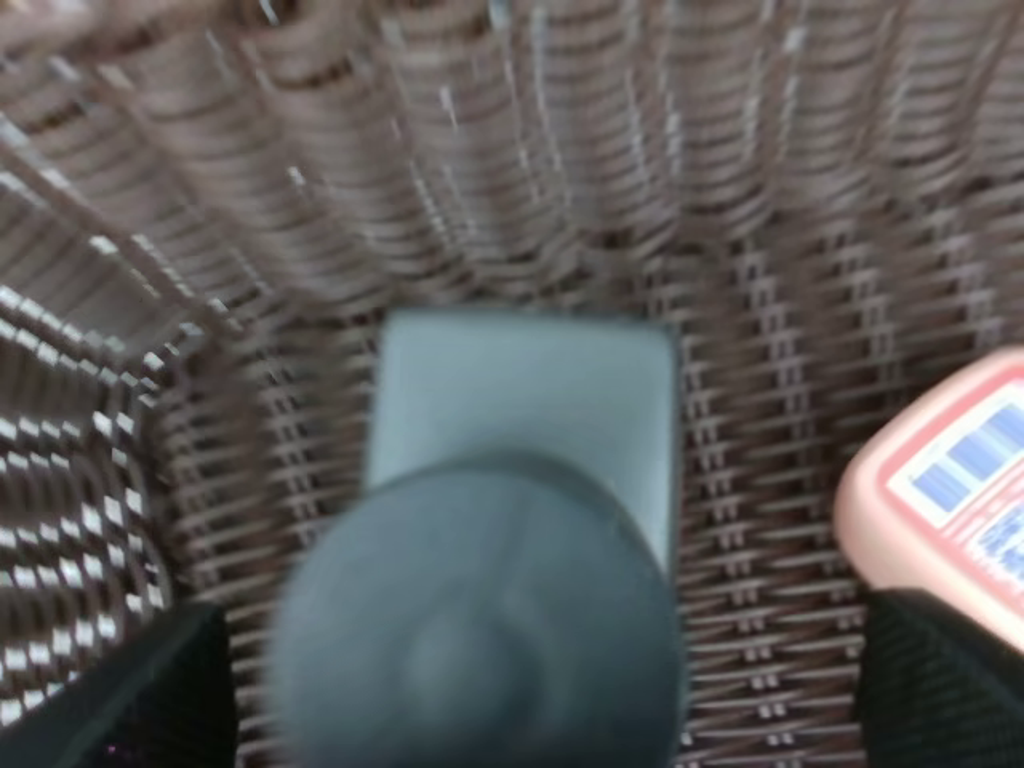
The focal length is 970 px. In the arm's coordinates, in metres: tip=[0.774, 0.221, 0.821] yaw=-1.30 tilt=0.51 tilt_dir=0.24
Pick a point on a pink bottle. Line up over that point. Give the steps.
Pink bottle: at (930, 503)
Going straight down, the gripper lands at: (547, 626)
Error right in the picture ≈ 0.065 m
Error up in the picture ≈ 0.015 m
Picture right, in the arm's axes = (cos(yaw), sin(yaw)) = (cos(-1.30), sin(-1.30)) = (0.267, -0.964)
Picture up, in the arm's axes = (-sin(yaw), cos(yaw)) = (0.964, 0.267)
Move = error right × picture right + error up × picture up = 0.065 × (0.267, -0.964) + 0.015 × (0.964, 0.267) = (0.032, -0.059) m
New position = tip + move = (0.774, 0.221) + (0.032, -0.059) = (0.806, 0.162) m
Length of the move = √(0.032² + (-0.059)²) = 0.067 m
Lined up before the move (within 0.02 m)? 0.067 ≥ 0.02, so no
